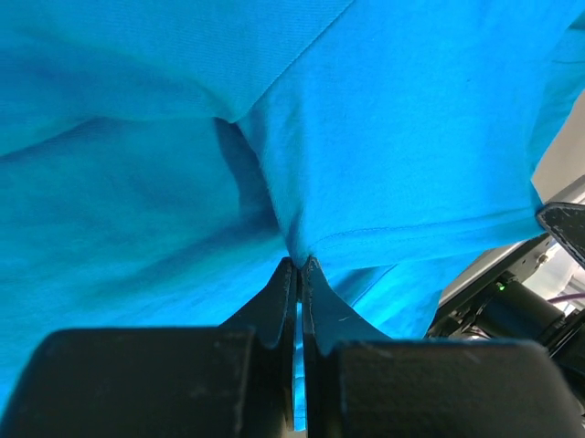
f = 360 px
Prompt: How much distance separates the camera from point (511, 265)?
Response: Point (511, 265) is at a depth of 359 millimetres.

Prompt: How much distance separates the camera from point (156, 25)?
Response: Point (156, 25) is at a depth of 87 millimetres.

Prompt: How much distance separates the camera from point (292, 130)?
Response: Point (292, 130) is at a depth of 124 millimetres.

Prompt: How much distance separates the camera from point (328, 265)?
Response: Point (328, 265) is at a depth of 161 millimetres.

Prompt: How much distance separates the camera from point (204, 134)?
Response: Point (204, 134) is at a depth of 113 millimetres.

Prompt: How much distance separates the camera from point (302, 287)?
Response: Point (302, 287) is at a depth of 112 millimetres.

